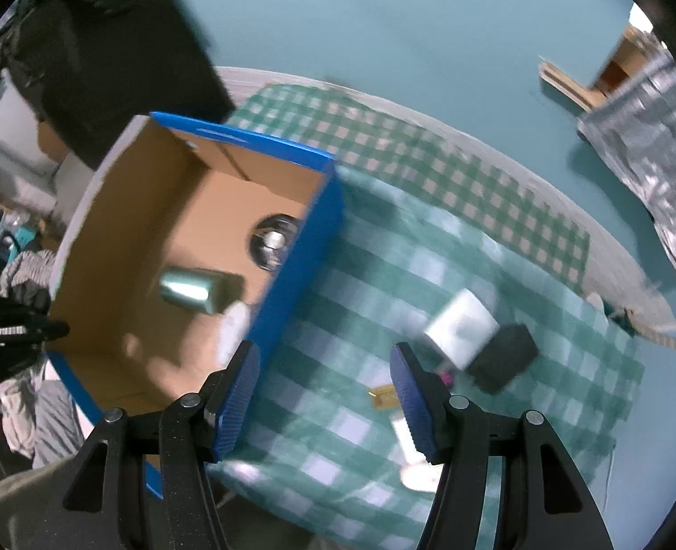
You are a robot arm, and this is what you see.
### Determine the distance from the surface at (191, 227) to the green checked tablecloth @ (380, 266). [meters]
They're about 0.222 meters apart.

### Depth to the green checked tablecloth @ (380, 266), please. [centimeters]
Close to 27.0 centimeters.

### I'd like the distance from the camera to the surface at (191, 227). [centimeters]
Its depth is about 29.4 centimeters.

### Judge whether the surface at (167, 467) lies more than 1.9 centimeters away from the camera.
yes

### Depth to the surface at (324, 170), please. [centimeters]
About 19.3 centimeters from the camera.

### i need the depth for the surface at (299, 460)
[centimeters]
23.5 centimeters or so.

